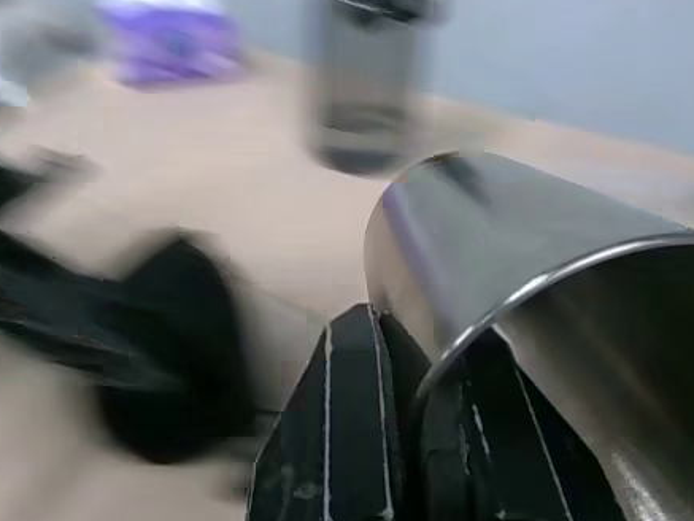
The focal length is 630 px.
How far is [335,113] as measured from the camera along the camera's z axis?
1.516 ft

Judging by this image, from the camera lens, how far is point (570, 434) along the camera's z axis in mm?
63

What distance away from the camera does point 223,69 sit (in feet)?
2.20

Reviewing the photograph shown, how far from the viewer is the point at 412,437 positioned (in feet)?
0.21

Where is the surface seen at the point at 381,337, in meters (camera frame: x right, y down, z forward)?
(0.004, 0.010, 0.079)

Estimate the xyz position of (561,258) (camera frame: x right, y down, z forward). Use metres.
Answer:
(0.022, 0.000, 0.064)

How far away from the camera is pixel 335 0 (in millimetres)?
427

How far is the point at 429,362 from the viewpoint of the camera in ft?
0.22

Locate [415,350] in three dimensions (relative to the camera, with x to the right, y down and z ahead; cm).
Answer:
(0.8, 1.0, 7.1)

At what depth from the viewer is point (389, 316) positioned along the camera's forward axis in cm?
8.3

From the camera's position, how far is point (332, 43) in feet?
1.45

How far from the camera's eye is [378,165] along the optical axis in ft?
1.59
